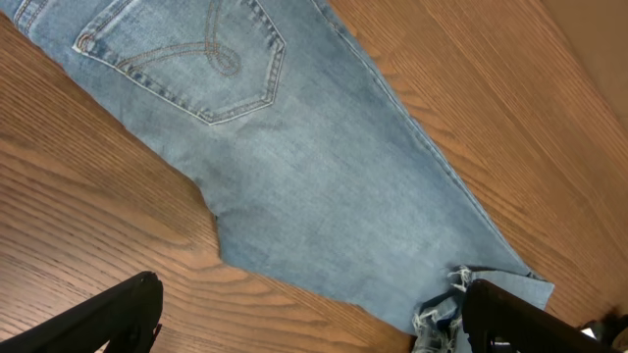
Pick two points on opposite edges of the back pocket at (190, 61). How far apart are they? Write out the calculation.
True size ~ 15.7 cm
Edges: (100, 61), (281, 61)
Size in pixels = 281 - 100 = 181 px
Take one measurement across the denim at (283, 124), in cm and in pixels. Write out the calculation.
True size ~ 23.1 cm
Edges: (203, 196), (364, 53)
Size in pixels = sqrt((364 - 203)**2 + (196 - 53)**2) = 215 px
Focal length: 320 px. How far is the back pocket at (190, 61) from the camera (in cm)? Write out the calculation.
Depth = focal length * true size / size in pixels = 320 * 15.7 / 181 = 27.8 cm
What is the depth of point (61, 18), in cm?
25.0
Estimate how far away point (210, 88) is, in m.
0.301
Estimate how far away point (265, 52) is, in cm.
31.7
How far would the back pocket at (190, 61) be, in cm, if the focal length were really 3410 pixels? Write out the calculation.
Depth = focal length * true size / size in pixels = 3410 * 15.7 / 181 = 295.8 cm
